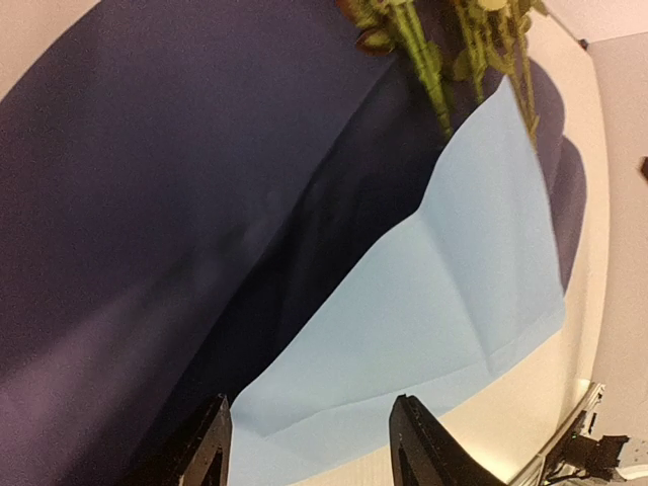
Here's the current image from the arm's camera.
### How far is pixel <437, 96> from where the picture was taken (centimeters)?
20.2 centimeters

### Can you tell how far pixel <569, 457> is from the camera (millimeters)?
427 millimeters

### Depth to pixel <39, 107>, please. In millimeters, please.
110 millimeters

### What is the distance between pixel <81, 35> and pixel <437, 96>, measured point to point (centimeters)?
20.7 centimeters

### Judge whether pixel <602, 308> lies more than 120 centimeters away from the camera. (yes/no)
no

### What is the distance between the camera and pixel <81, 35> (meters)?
0.115 meters

